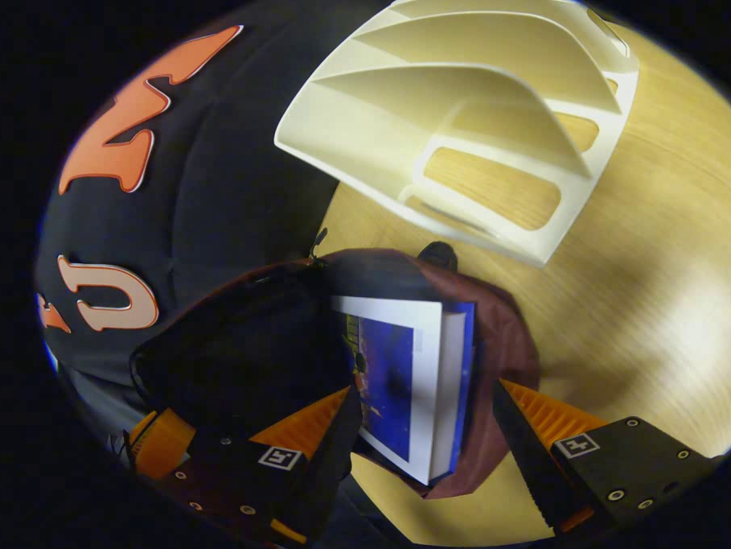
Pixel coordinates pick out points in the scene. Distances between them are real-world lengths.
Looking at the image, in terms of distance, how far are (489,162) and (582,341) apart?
0.203 meters

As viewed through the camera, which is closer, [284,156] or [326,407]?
[326,407]

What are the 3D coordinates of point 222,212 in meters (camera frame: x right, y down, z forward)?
(-0.259, -0.124, 0.395)

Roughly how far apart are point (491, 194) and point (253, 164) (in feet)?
1.224

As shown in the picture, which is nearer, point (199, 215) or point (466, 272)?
point (466, 272)

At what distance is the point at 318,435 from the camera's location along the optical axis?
9.1 centimetres

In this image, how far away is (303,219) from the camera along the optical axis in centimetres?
50.5

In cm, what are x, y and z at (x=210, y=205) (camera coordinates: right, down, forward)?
(-27.5, -13.4, 37.4)

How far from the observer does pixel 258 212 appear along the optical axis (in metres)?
0.438

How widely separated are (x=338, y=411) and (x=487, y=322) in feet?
0.412

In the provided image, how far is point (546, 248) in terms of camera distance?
0.529 ft

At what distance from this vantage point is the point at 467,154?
0.765ft

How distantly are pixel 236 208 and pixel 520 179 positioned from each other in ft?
1.419

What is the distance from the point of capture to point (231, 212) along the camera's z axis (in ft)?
1.333

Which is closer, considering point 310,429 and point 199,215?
point 310,429

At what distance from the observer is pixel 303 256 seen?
550 millimetres

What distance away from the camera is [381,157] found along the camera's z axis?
0.269 meters

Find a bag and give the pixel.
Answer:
(507, 357)
